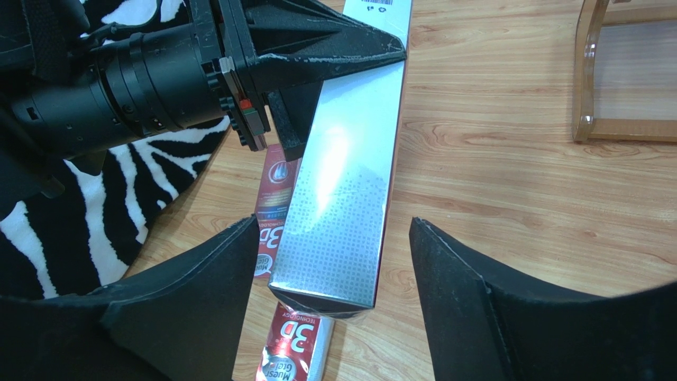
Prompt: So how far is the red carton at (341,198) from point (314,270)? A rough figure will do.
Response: around 3 cm

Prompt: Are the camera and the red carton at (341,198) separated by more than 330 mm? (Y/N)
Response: N

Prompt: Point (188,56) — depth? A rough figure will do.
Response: around 18 cm

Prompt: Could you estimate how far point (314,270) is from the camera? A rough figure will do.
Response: around 13 cm

